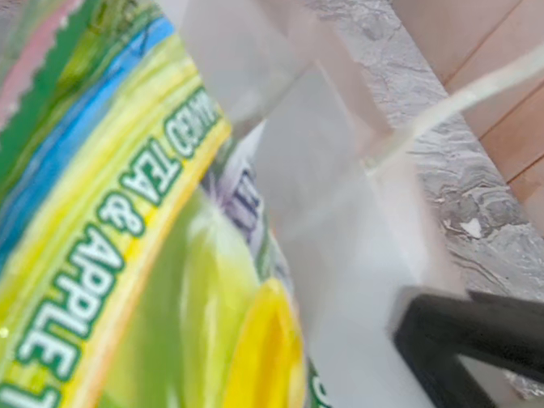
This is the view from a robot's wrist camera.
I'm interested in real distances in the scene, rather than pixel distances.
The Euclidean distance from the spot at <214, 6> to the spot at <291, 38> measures 2 cm.
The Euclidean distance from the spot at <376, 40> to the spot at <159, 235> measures 57 cm.
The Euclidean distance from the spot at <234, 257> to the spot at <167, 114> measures 2 cm.
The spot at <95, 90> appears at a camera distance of 8 cm.
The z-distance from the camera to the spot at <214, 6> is 16 cm.
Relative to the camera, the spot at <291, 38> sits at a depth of 16 cm.
